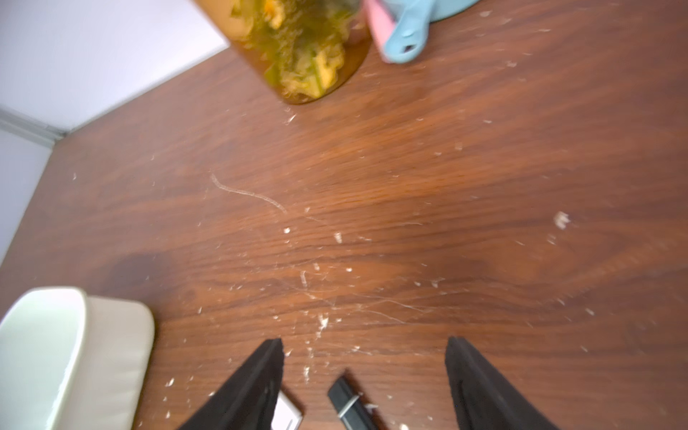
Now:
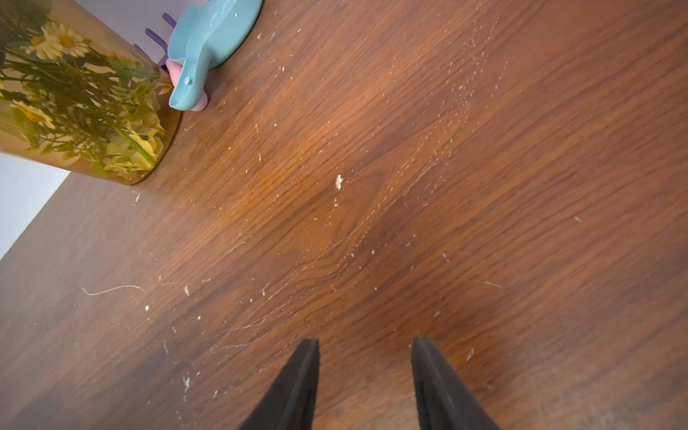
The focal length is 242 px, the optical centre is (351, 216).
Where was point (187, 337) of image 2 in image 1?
[330, 281]
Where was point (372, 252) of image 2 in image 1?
[590, 311]
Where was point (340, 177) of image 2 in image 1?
[565, 217]
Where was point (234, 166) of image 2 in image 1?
[423, 142]
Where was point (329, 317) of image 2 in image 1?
[516, 347]
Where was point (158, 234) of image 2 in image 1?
[311, 167]
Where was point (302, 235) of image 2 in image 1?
[499, 252]
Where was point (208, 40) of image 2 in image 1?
out of view
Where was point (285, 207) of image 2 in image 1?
[482, 214]
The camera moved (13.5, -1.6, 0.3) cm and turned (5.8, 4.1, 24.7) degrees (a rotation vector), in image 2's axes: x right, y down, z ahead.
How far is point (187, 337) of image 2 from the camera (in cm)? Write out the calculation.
Same point in image 1: (330, 281)
Lens distortion: small, but non-square pixels can throw off triangulation
Depth by eye ≈ 20.4 cm
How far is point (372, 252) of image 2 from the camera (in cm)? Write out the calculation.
Same point in image 1: (590, 311)
Lens distortion: small
Corrected for the turn = (590, 311) rotated by (-5.8, -4.1, -24.7) degrees = (584, 230)
Disparity in x = 584 - 372 = 212 px
Pixels from centre = 584 - 351 = 233 px
Depth = (focal length × move right - pixels from centre × move ahead) / disparity = (242 × 13.5 - 233 × 0.3) / 212 = (3267 - 69.9) / 212 = 3197.1 / 212 = 15.1 cm
